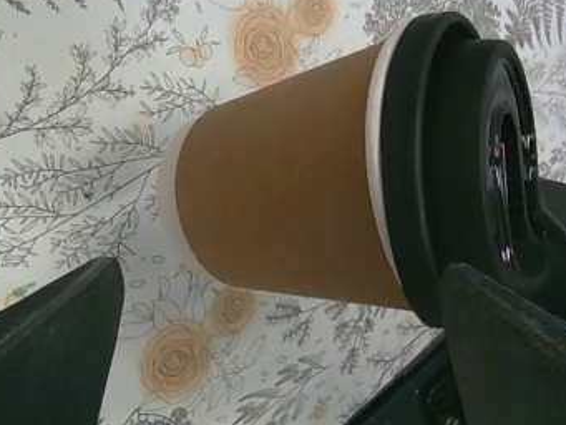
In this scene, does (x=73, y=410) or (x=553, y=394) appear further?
(x=73, y=410)

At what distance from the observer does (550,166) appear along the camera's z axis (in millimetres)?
541

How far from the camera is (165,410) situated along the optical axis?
0.332 m

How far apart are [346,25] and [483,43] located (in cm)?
22.9

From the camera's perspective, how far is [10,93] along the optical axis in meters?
0.272

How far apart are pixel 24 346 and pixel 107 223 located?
21.3cm

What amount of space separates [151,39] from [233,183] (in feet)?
0.478

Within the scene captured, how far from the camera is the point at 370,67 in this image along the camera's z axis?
0.552 feet

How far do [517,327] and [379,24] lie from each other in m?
0.330

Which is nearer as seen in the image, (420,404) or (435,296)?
(435,296)

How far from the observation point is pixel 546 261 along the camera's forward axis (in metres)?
0.196

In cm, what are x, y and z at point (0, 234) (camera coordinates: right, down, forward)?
(-11.9, 0.9, 27.5)

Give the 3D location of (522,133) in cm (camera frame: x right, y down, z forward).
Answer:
(7.0, -2.3, 18.8)

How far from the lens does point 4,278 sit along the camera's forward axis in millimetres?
278

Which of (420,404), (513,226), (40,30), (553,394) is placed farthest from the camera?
(420,404)

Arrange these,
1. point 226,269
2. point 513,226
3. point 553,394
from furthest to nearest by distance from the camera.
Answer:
point 226,269 → point 513,226 → point 553,394

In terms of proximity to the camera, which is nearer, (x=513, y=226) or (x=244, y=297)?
(x=513, y=226)

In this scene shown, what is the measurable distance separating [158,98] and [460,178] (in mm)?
197

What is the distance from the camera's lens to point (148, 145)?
0.314 metres

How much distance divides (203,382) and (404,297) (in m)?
0.204

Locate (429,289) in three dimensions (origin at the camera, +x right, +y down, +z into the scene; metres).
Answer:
(0.035, 0.019, 0.158)

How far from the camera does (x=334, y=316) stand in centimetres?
40.0

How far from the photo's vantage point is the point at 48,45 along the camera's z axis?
28.0 centimetres
